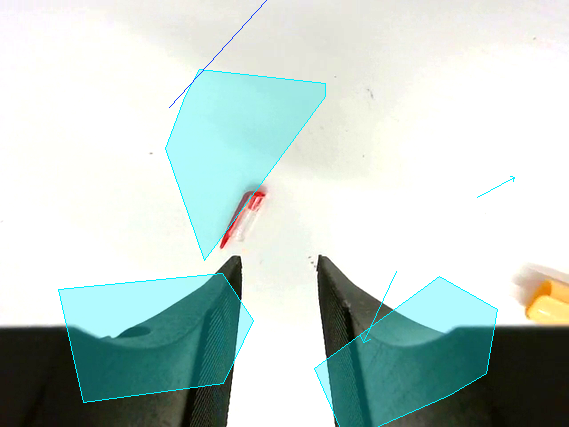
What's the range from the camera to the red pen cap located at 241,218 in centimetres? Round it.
22 centimetres
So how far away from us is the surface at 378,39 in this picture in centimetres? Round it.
17 centimetres
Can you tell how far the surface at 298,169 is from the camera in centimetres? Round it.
20 centimetres
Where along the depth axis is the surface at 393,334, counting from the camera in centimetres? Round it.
7 centimetres
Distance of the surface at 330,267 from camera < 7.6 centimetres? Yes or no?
No
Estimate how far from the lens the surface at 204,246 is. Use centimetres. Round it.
24 centimetres
